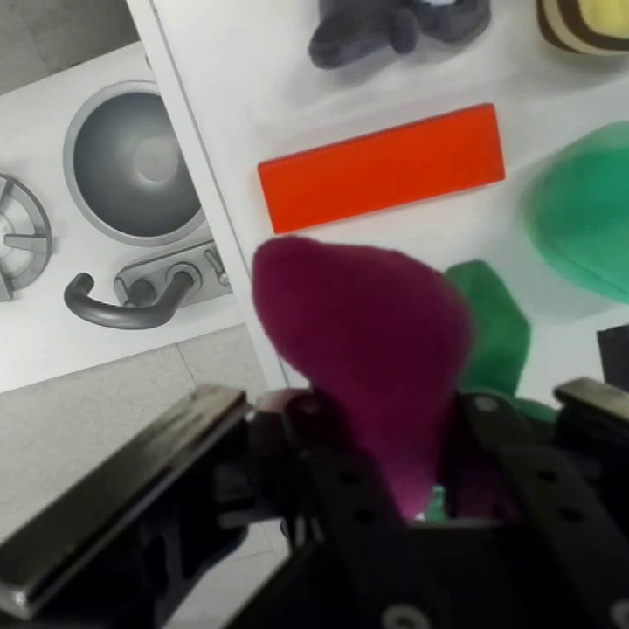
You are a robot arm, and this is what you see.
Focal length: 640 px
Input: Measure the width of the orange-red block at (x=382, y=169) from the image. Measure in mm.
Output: About 29mm
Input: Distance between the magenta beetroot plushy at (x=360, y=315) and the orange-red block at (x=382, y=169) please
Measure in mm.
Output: About 116mm
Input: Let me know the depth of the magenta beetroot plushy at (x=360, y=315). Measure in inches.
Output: About 5.9in
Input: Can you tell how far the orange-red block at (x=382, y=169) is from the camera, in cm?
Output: About 24.8cm
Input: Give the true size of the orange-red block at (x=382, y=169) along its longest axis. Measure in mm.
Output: About 91mm
